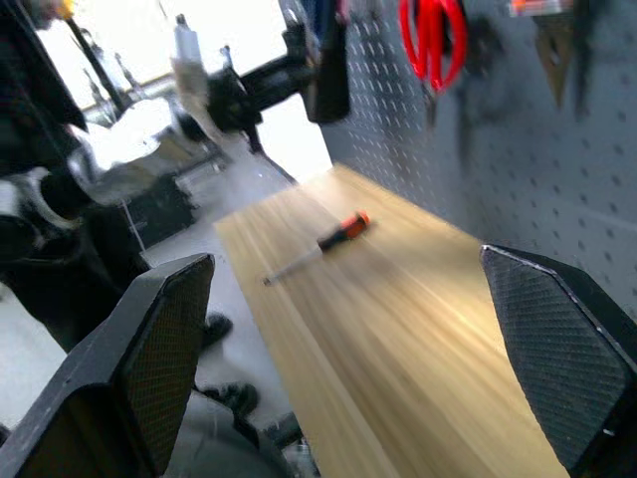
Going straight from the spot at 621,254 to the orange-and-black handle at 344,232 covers 33.1 cm.
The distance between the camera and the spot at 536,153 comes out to 32.7 cm.
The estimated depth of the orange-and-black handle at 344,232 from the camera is 56.8 cm.
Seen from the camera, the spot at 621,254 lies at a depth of 30.0 cm.
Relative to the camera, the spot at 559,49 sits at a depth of 26.3 cm.
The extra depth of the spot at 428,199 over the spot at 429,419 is 23.6 cm.
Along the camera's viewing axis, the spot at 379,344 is 38.9 cm out.
